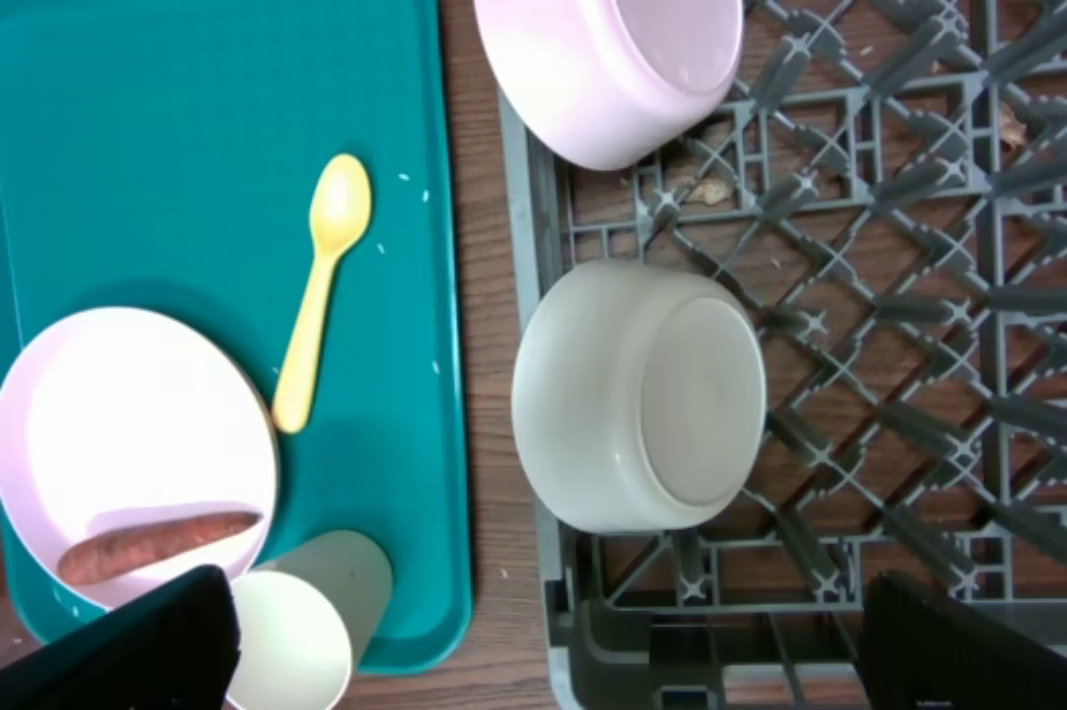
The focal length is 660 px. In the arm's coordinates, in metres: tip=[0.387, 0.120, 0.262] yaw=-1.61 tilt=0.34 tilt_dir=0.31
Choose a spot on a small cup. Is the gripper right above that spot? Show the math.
Small cup: pixel (639, 386)
Going straight down, the gripper lands at: (595, 419)
Error right in the picture ≈ 0.015 m
Error up in the picture ≈ 0.013 m
Picture right, in the arm's axes = (cos(yaw), sin(yaw)) = (cos(-1.61), sin(-1.61)) = (-0.039, -0.999)
Picture up, in the arm's axes = (-sin(yaw), cos(yaw)) = (0.999, -0.039)
Move = error right × picture right + error up × picture up = 0.015 × (-0.039, -0.999) + 0.013 × (0.999, -0.039) = (0.012, -0.015) m
New position = tip + move = (0.387, 0.120) + (0.012, -0.015) = (0.399, 0.105) m
Distance to move = √(0.012² + (-0.015)²) = 0.019 m
Lined up (within 0.02 m)? 0.019 < 0.02, so yes
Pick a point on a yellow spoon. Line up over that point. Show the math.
Yellow spoon: pixel (341, 199)
Going straight down, the gripper lands at: (595, 419)
Error right in the picture ≈ -0.145 m
Error up in the picture ≈ 0.093 m
Picture right, in the arm's axes = (cos(yaw), sin(yaw)) = (cos(-1.61), sin(-1.61)) = (-0.039, -0.999)
Picture up, in the arm's axes = (-sin(yaw), cos(yaw)) = (0.999, -0.039)
Move = error right × picture right + error up × picture up = -0.145 × (-0.039, -0.999) + 0.093 × (0.999, -0.039) = (0.099, 0.141) m
New position = tip + move = (0.387, 0.120) + (0.099, 0.141) = (0.486, 0.261) m
Distance to move = √(0.099² + 0.141²) = 0.172 m
Lined up already (within 0.02 m)? 0.172 ≥ 0.02, so no
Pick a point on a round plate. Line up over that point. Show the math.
Round plate: pixel (134, 445)
Going straight down, the gripper lands at: (595, 419)
Error right in the picture ≈ -0.288 m
Error up in the picture ≈ -0.049 m
Picture right, in the arm's axes = (cos(yaw), sin(yaw)) = (cos(-1.61), sin(-1.61)) = (-0.039, -0.999)
Picture up, in the arm's axes = (-sin(yaw), cos(yaw)) = (0.999, -0.039)
Move = error right × picture right + error up × picture up = -0.288 × (-0.039, -0.999) + (-0.049) × (0.999, -0.039) = (-0.038, 0.290) m
New position = tip + move = (0.387, 0.120) + (-0.038, 0.290) = (0.349, 0.410) m
Distance to move = √((-0.038)² + 0.290²) = 0.292 m
Lined up already (within 0.02 m)? 0.292 ≥ 0.02, so no
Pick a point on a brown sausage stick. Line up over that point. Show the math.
Brown sausage stick: pixel (126, 548)
Going straight down, the gripper lands at: (595, 419)
Error right in the picture ≈ -0.281 m
Error up in the picture ≈ -0.106 m
Picture right, in the arm's axes = (cos(yaw), sin(yaw)) = (cos(-1.61), sin(-1.61)) = (-0.039, -0.999)
Picture up, in the arm's axes = (-sin(yaw), cos(yaw)) = (0.999, -0.039)
Move = error right × picture right + error up × picture up = -0.281 × (-0.039, -0.999) + (-0.106) × (0.999, -0.039) = (-0.095, 0.285) m
New position = tip + move = (0.387, 0.120) + (-0.095, 0.285) = (0.292, 0.405) m
Distance to move = √((-0.095)² + 0.285²) = 0.300 m
Lined up already (within 0.02 m)? 0.300 ≥ 0.02, so no
